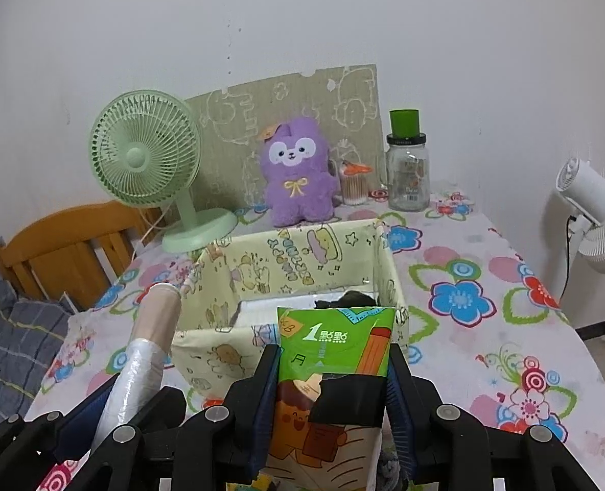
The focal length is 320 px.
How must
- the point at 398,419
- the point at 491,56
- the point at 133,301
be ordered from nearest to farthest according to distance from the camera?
the point at 398,419
the point at 133,301
the point at 491,56

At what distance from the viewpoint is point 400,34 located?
1.709ft

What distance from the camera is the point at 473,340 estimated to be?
0.898ft

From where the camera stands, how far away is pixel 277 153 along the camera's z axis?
588mm

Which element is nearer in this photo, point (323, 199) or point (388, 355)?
point (388, 355)

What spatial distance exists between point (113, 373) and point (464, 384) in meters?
0.402

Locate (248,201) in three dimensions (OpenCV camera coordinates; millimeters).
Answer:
(-129, -104, 734)

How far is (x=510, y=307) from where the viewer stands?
0.983 ft

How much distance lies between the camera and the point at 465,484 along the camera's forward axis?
44 mm

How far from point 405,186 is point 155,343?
50.6 centimetres

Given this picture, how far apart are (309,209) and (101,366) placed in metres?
0.433

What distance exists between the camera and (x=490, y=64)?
518 mm

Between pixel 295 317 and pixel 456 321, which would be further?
pixel 456 321

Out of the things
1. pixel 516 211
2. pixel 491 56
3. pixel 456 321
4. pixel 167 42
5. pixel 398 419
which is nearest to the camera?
pixel 398 419

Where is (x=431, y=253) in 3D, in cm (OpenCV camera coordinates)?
(18.4, 1.0, 42.4)

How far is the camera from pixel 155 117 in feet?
1.437

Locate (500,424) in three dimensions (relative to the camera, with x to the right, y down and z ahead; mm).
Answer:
(159, 144, 187)

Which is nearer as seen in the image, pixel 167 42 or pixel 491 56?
pixel 491 56

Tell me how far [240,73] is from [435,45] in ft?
1.352

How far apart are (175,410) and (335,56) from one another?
2.139ft

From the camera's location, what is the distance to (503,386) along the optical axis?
0.716 ft

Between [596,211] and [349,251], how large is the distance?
1.963 ft

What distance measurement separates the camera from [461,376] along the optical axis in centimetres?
24.2
